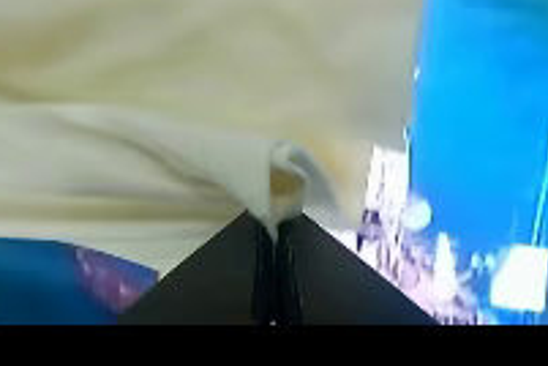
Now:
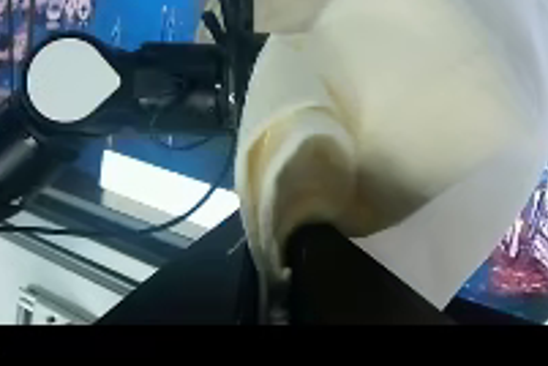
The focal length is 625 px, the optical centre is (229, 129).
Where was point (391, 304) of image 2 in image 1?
on the gripper
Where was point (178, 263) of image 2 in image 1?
on the gripper
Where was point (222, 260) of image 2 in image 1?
on the gripper
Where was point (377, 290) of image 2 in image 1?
on the gripper
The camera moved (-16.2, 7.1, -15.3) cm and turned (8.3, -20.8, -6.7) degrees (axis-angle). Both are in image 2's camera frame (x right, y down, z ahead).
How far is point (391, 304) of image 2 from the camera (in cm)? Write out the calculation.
Match in image 1: it moves with the camera, so can't triangulate
Estimated depth ≈ 10.7 cm
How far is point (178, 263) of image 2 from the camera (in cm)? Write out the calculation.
Match in image 1: it moves with the camera, so can't triangulate
Estimated depth ≈ 12.4 cm
